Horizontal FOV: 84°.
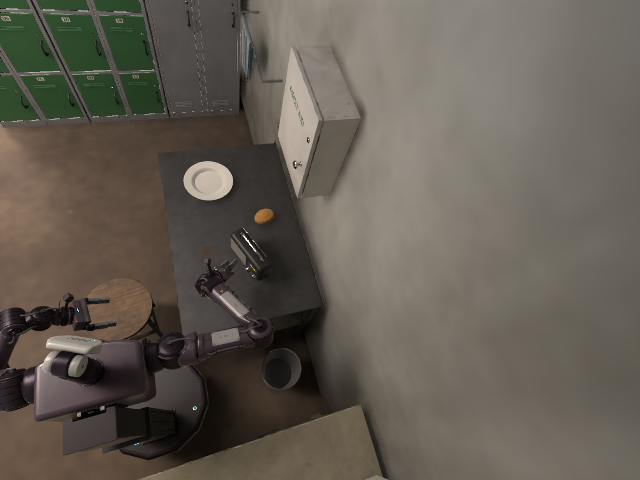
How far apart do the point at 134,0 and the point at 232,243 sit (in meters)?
1.732

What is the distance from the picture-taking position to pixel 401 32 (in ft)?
2.981

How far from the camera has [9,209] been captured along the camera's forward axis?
249.5 centimetres

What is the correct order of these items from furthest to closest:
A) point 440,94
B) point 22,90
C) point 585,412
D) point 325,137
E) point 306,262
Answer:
1. point 22,90
2. point 306,262
3. point 325,137
4. point 440,94
5. point 585,412

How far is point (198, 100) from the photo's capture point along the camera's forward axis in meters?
3.035

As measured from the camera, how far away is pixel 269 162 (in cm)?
219.9

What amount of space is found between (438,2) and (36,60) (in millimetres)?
2775

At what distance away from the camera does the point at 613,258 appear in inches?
20.62

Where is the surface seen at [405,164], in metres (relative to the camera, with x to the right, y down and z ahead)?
(0.238, -0.210, 0.990)

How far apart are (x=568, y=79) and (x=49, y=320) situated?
5.063 feet

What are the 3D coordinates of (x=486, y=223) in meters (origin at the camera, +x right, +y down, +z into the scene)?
(0.349, -0.035, 0.746)

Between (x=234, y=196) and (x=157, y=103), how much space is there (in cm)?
152.7

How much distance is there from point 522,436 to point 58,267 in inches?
108.11

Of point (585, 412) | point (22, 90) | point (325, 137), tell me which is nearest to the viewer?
point (585, 412)

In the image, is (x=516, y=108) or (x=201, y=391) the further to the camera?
(x=201, y=391)

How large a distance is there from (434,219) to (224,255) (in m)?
1.255

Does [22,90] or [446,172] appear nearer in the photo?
[446,172]

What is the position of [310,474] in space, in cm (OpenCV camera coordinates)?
(-3.8, 93.2, 141.3)

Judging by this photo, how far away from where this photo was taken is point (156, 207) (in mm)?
2732

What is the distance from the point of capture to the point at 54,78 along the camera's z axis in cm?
252.0

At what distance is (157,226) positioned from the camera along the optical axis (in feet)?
8.747

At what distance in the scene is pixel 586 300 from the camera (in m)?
0.572
